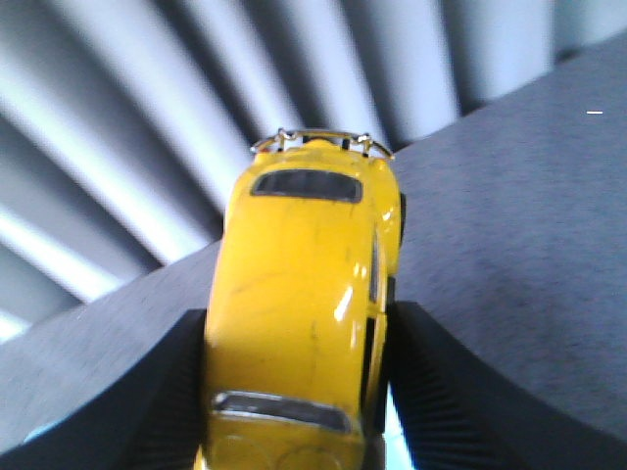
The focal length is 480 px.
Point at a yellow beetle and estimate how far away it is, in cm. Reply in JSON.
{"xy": [308, 261], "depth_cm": 9.5}
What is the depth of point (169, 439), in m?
0.080
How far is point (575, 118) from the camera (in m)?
0.512
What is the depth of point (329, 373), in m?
0.090
